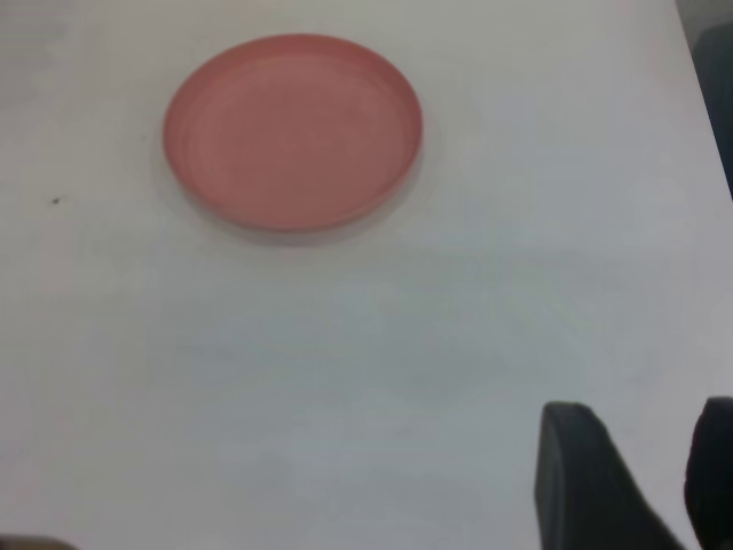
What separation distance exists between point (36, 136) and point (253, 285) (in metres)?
0.237

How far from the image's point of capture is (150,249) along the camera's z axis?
521 millimetres

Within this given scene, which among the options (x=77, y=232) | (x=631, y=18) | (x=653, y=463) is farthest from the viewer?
(x=631, y=18)

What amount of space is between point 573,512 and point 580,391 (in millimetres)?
392

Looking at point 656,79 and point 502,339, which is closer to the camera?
point 502,339

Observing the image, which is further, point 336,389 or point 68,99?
point 68,99

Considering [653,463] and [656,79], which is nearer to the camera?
[653,463]

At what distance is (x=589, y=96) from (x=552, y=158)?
3.00 inches

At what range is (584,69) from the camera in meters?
0.605

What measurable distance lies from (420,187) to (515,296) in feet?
0.381

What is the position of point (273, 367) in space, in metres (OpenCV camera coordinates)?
(-0.059, 0.059, 0.472)

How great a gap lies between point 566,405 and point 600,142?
0.751 feet

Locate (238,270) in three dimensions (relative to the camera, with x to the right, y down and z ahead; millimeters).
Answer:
(-89, -7, 510)

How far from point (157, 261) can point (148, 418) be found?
0.120 metres

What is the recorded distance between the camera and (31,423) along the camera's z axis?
45.6cm

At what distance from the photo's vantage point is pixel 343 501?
42.7cm

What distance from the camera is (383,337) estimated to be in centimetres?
48.1

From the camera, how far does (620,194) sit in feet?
1.760

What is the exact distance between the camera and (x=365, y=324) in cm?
48.6

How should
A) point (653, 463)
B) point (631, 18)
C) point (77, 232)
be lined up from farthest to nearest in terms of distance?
point (631, 18) → point (77, 232) → point (653, 463)

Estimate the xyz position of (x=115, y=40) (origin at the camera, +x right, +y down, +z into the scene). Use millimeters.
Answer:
(-221, -217, 634)

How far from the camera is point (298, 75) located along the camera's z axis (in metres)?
0.596

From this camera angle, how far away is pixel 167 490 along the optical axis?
0.433 m
